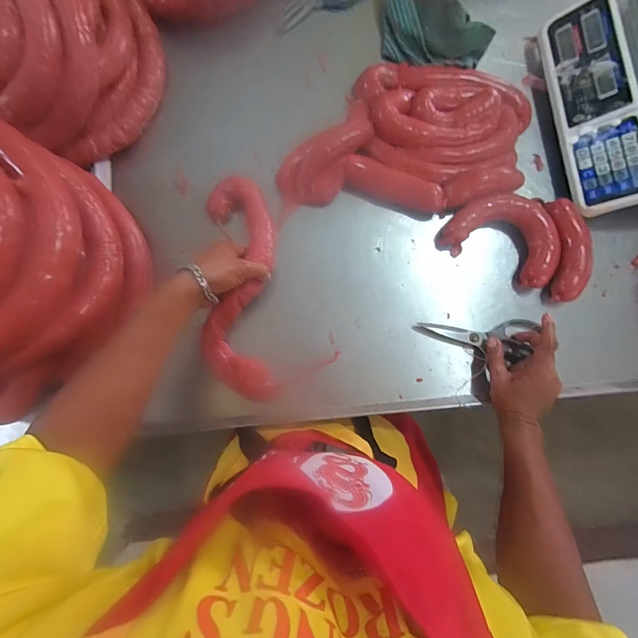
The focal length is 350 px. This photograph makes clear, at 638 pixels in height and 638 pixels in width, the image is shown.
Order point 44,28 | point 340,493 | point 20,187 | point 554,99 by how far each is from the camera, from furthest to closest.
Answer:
point 554,99 → point 44,28 → point 20,187 → point 340,493

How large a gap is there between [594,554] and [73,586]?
1.76 meters

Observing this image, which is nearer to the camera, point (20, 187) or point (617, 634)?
point (617, 634)

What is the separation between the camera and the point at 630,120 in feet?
1.60

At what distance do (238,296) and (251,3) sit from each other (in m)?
0.51

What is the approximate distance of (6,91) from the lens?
1.404 ft

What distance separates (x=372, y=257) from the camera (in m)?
0.53

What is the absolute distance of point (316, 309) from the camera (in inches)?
20.43

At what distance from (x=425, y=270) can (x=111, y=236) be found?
0.44 meters

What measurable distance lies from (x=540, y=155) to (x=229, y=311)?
548mm

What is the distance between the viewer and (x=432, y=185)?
0.52 m

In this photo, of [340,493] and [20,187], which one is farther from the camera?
[20,187]

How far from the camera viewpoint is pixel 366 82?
0.55 meters

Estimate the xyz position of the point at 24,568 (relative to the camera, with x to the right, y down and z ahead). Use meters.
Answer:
(-0.183, 0.156, 0.216)

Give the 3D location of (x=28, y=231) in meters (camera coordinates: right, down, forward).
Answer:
(-0.305, -0.092, 0.363)

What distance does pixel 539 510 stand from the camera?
0.39 m

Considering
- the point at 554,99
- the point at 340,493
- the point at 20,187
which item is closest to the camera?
the point at 340,493

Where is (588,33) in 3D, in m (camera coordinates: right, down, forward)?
(0.405, -0.428, 0.520)

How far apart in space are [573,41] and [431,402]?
595mm

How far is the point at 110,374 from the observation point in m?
0.35

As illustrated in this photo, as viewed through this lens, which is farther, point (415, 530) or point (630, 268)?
point (630, 268)

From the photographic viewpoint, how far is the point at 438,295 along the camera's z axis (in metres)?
0.54

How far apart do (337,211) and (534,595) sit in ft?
1.71
